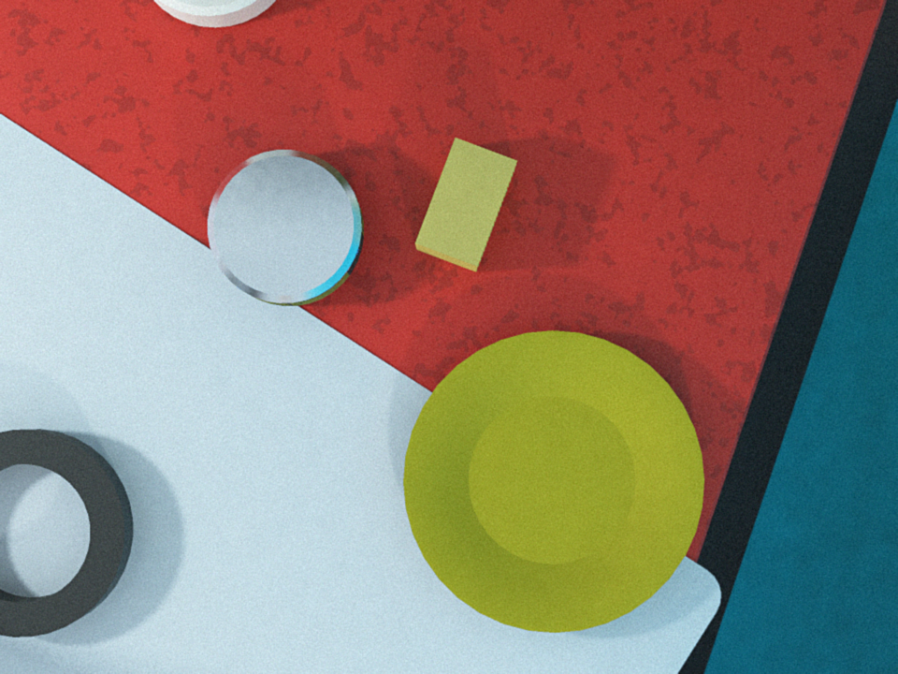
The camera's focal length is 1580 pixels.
Question: Work out how far the spot at pixel (610, 418) is from the camera's viewpoint. Use millimeters. Leave out the unit.
Answer: 891

Question: What's the z-distance of the block @ (465, 204) from the camera (millimeters)? Leave out the unit.
Answer: 866

Question: Measure the block @ (465, 204) to the plate @ (554, 481), straight line. Use millimeters. Leave out the unit.
Answer: 164

